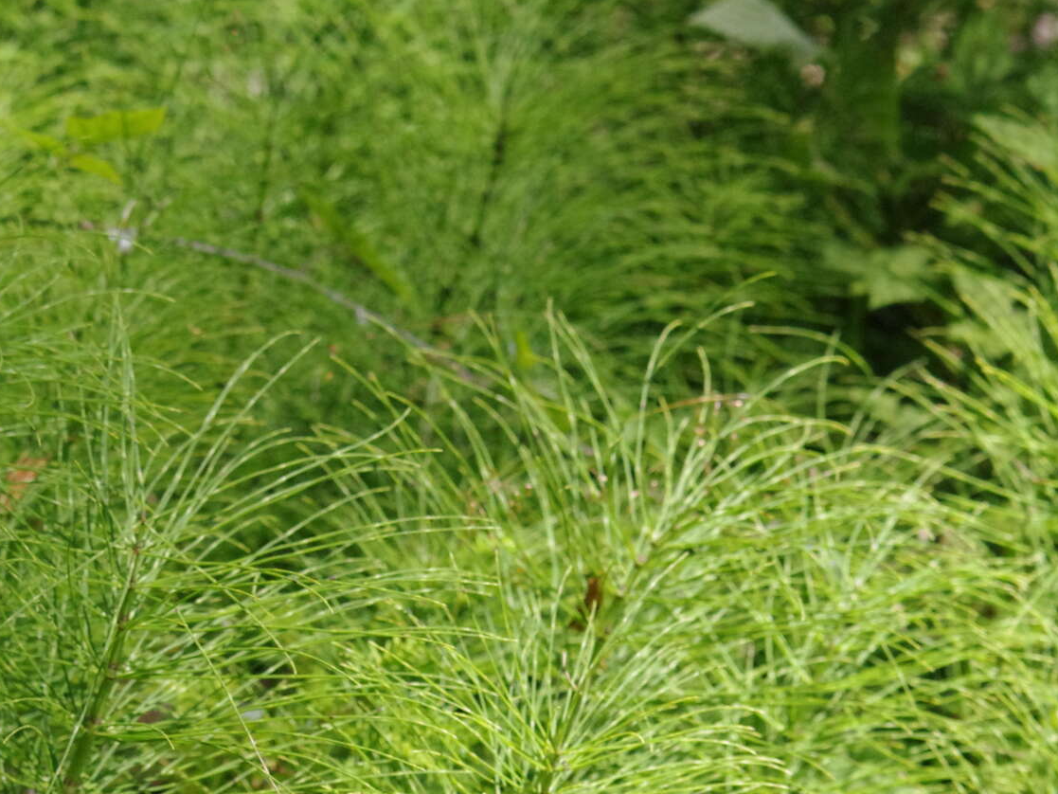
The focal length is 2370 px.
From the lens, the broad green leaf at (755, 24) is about 226 cm away.
